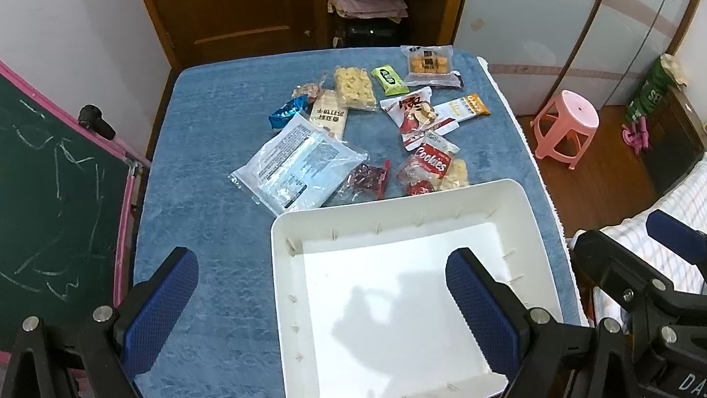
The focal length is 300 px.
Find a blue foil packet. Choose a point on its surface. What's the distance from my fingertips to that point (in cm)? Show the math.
Where the fingertips would meet: pixel (317, 244), depth ≈ 13.1 cm
Blue foil packet: pixel (297, 104), depth ≈ 47.8 cm
Forward = object depth − fingertip depth = 47.8 − 13.1 = 34.7 cm
Right of the fingertips ≈ -3.3 cm
Down from the fingertips ≈ -13.4 cm
Distance = √(forward² + right² + down²) = √(34.7² + (-3.3)² + (-13.4)²) = 37.3 cm
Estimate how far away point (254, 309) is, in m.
0.347
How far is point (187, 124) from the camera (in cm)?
51.7
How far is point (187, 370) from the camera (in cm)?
29.8
